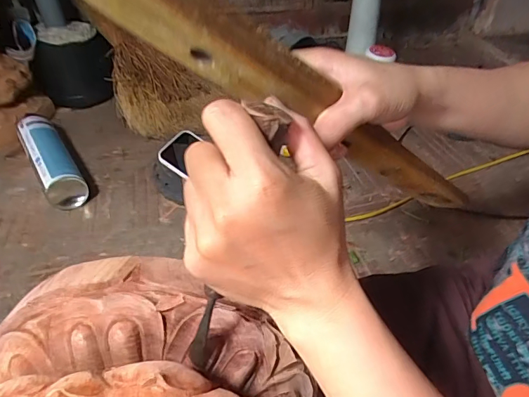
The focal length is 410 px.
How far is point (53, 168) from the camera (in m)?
0.731
